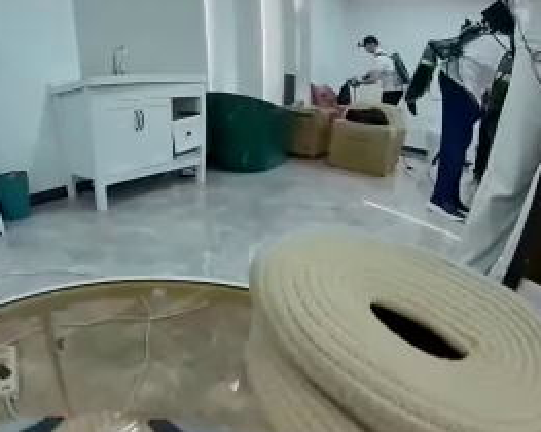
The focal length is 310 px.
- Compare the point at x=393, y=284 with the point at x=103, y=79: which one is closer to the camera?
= point at x=393, y=284
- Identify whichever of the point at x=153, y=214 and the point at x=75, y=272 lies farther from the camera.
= point at x=153, y=214
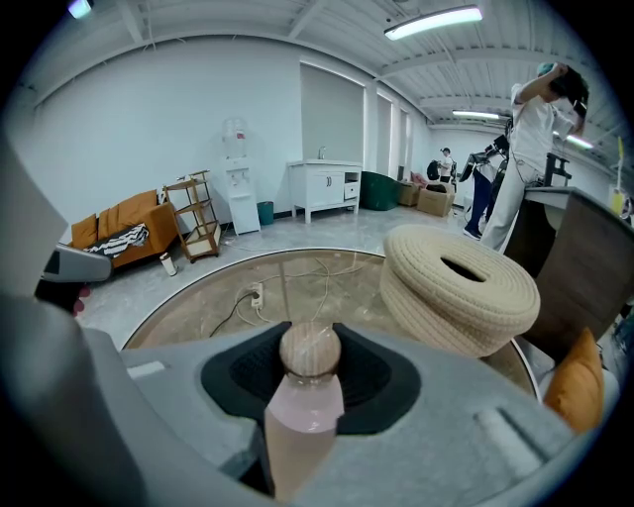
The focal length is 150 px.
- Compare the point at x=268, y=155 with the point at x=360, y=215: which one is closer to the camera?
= point at x=268, y=155
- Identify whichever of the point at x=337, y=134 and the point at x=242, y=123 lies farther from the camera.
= point at x=337, y=134
